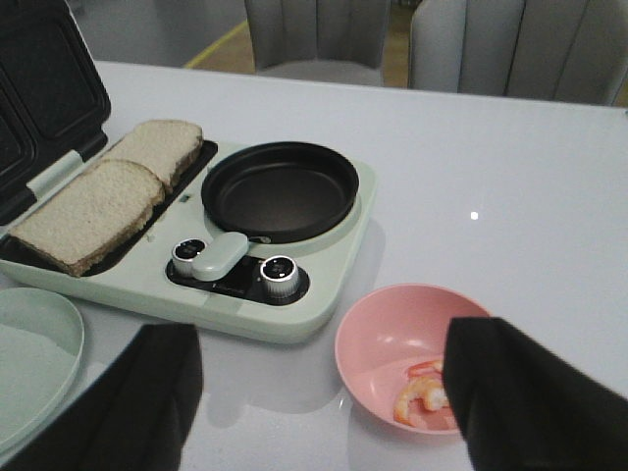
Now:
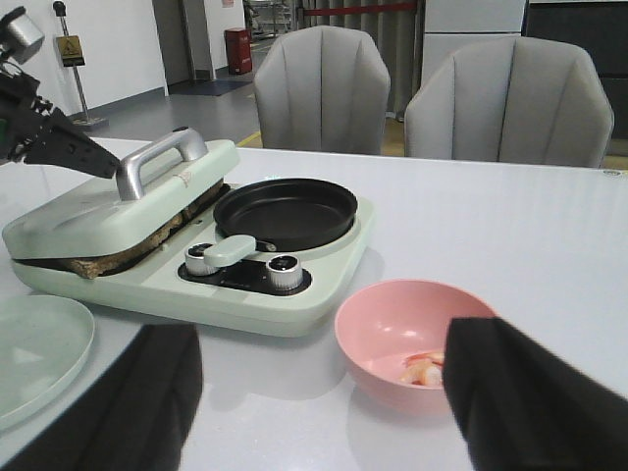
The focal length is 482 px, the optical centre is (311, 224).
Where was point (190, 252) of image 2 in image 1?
[178, 252]
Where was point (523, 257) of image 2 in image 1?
[532, 230]
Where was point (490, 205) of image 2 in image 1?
[499, 159]
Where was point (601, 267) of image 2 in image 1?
[612, 243]
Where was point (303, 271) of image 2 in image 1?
[300, 271]
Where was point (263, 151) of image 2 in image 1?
[254, 81]
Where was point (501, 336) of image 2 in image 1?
on the gripper
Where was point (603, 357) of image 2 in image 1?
[608, 360]
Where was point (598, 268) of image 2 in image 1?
[609, 245]
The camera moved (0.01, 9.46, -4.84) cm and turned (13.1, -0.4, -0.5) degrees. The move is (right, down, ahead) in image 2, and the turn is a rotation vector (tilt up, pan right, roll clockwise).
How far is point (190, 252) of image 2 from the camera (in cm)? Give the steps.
Match in image 1: (178, 252)
Lens distortion: small
With the camera's turn undone = (178, 252) rotated by (-13.1, 0.4, 0.5) degrees = (176, 365)
Shift in y = 365 - 252 = 113 px
Pixels from centre = 365 - 224 = 141 px
Depth = (focal length * move down - pixels from centre * move ahead) / shift = (482 * 9.46 - 141 * (-4.84)) / 113 = (4559.72 - (-682.44)) / 113 = 5242.16 / 113 = 46.4 cm
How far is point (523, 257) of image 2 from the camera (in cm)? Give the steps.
Match in image 1: (532, 230)
Lens distortion: small
With the camera's turn undone = (532, 230) rotated by (-13.1, 0.4, 0.5) degrees = (542, 345)
Shift in y = 345 - 257 = 88 px
Pixels from centre = 345 - 224 = 121 px
Depth = (focal length * move down - pixels from centre * move ahead) / shift = (482 * 9.46 - 121 * (-4.84)) / 88 = (4559.72 - (-585.64)) / 88 = 5145.36 / 88 = 58.5 cm
